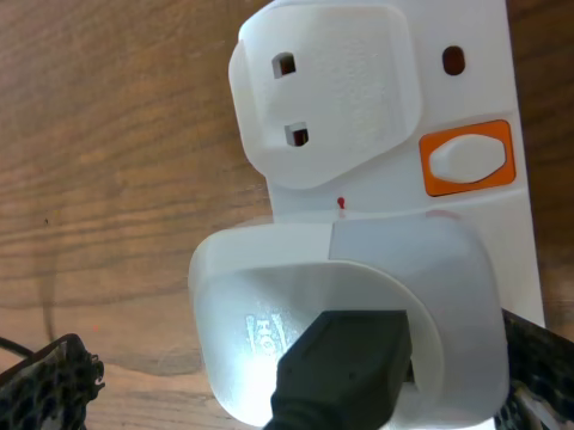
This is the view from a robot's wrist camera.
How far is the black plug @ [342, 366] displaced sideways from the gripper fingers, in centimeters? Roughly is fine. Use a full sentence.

The lateral offset of the black plug @ [342, 366] from the gripper fingertips is 1 centimetre to the right.

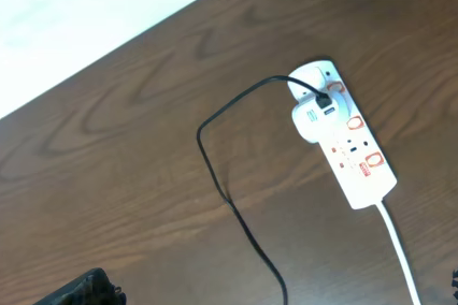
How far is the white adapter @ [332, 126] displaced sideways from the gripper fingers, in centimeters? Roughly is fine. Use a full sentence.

The lateral offset of the white adapter @ [332, 126] from the gripper fingertips is 7 centimetres to the right.

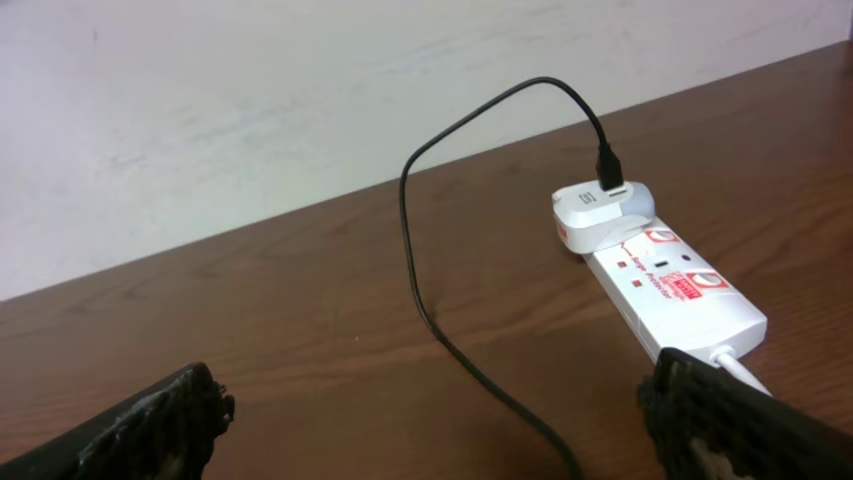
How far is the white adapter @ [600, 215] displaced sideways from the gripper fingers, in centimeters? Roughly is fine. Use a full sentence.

The lateral offset of the white adapter @ [600, 215] from the gripper fingertips is 13 centimetres to the right.

